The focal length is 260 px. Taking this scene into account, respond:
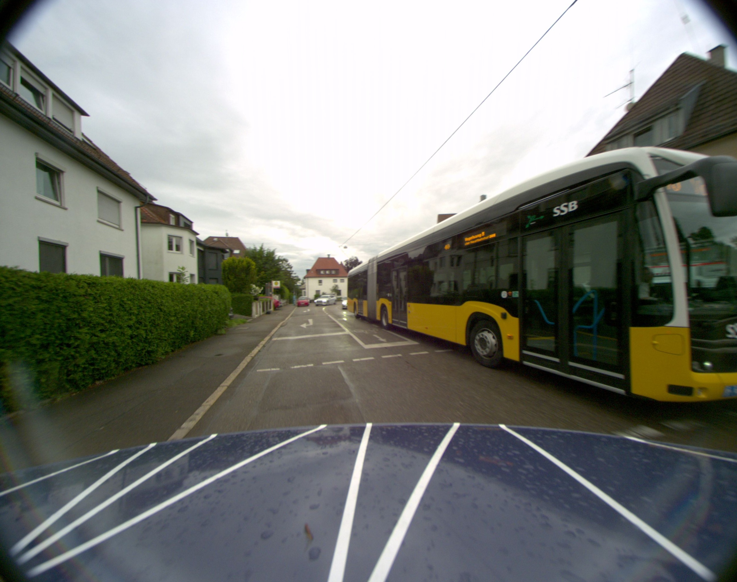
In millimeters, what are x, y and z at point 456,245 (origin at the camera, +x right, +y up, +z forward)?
(1908, 1075, 5714)

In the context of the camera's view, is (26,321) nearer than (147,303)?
Yes

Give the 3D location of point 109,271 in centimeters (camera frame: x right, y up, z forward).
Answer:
(-1231, 106, 1223)

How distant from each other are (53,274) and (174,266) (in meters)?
12.7

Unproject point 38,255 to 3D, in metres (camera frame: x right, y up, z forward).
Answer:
(-11.29, 1.33, 8.82)

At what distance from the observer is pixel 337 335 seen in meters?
10.6

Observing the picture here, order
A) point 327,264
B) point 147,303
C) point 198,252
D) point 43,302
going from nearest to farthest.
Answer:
point 43,302
point 147,303
point 198,252
point 327,264

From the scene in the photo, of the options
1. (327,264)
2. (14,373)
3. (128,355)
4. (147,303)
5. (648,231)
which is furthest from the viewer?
(327,264)

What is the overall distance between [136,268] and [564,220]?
62.1ft

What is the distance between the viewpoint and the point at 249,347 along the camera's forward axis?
853 centimetres

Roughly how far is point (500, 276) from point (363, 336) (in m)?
6.31

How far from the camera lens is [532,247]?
12.7 ft

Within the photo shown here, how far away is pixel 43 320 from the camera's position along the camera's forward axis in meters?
3.62

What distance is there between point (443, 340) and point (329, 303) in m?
33.8

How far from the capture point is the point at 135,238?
46.8 feet

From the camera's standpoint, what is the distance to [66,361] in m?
3.97

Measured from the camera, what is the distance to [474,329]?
5104 millimetres

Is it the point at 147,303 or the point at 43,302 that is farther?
the point at 147,303

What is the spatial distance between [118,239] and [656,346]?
1887cm

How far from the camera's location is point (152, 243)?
66.4 feet

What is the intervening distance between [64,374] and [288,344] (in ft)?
17.9

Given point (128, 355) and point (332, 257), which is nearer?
point (128, 355)

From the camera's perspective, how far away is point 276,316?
2195 cm
